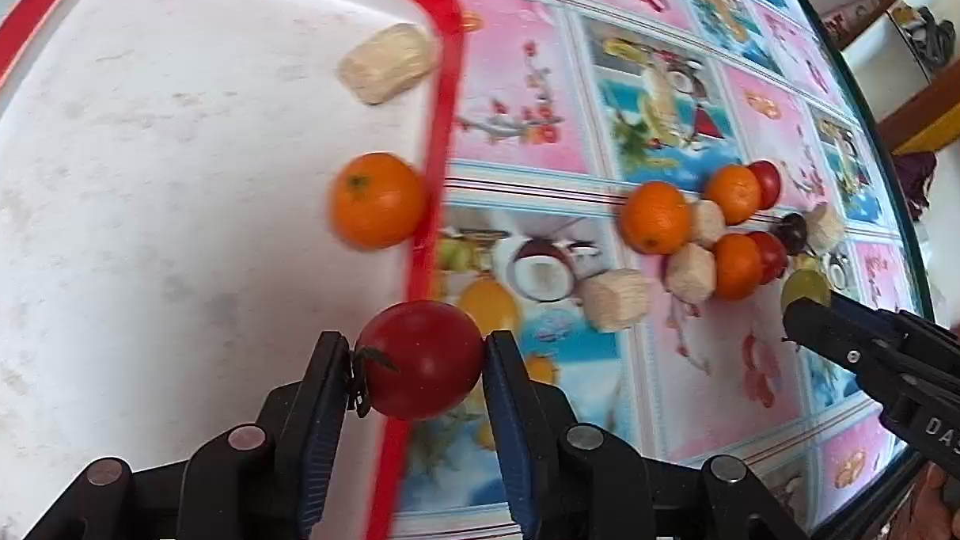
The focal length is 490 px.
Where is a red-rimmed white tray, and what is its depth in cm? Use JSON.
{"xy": [111, 254], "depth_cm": 15.6}
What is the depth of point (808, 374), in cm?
22.8
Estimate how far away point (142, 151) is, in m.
0.17
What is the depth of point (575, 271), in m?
0.21
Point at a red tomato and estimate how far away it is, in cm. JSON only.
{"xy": [431, 344], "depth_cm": 10.7}
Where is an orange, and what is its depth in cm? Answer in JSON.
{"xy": [379, 194], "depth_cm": 16.9}
